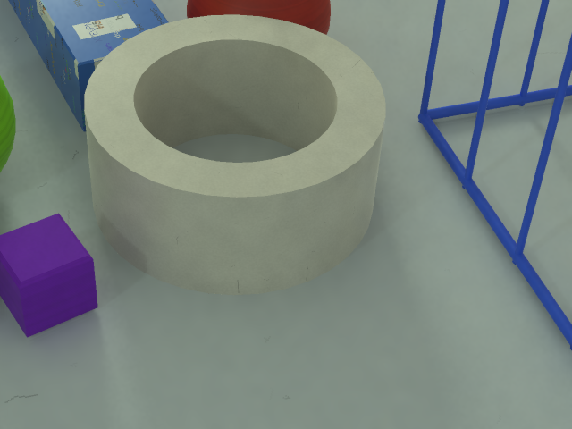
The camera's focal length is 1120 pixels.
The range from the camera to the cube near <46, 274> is 38 centimeters.
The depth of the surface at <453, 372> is 39 centimeters.
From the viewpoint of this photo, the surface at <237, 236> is 39 centimeters away.
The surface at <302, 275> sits 41 centimeters from the camera.
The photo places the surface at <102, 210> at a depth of 42 centimeters.
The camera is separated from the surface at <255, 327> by 40 centimeters.
